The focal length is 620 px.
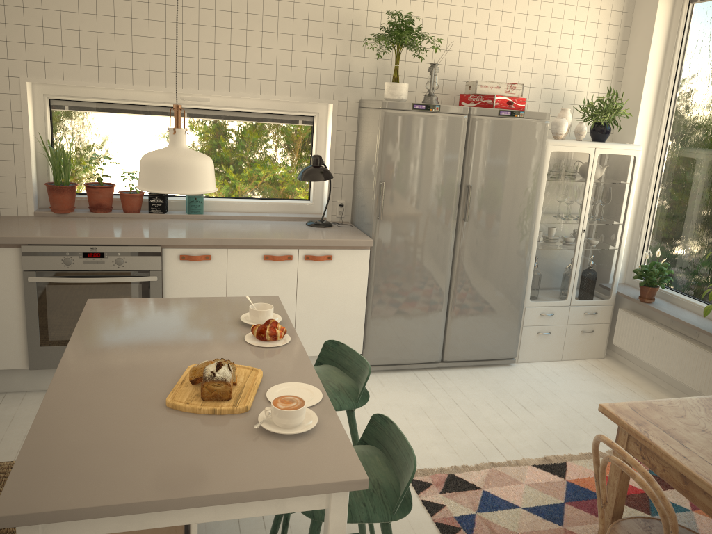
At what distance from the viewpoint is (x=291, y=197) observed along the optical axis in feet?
14.3

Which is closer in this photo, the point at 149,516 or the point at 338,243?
the point at 149,516

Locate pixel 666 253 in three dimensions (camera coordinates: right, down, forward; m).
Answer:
(2.23, -0.06, 4.43)

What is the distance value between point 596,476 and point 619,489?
0.67 ft

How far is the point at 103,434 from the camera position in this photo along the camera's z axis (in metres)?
1.56

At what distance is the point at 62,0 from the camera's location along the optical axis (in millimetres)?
3526

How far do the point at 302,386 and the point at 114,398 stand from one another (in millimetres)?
541

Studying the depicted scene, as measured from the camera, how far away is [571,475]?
3.07 m

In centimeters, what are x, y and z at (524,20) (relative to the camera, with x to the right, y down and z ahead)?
(117, -168, 429)

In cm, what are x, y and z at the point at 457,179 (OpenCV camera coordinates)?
(64, -53, 390)

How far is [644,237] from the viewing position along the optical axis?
15.2 ft

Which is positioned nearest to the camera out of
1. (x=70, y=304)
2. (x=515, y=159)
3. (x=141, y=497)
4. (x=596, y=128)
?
(x=141, y=497)

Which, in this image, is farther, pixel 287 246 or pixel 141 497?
pixel 287 246

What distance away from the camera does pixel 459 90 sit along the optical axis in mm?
4298

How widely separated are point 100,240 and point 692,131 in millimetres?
3859

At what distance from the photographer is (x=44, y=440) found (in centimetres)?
151

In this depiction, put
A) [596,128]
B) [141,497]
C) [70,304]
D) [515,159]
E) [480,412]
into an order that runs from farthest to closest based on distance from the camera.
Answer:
[596,128] > [515,159] > [480,412] > [70,304] > [141,497]

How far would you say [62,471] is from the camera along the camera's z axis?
1.39 metres

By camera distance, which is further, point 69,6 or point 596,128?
point 596,128

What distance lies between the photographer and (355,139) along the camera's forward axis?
4187 millimetres

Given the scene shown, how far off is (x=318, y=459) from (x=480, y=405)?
2437 mm

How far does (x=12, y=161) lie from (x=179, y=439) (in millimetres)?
2843

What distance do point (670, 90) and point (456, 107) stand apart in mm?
1735
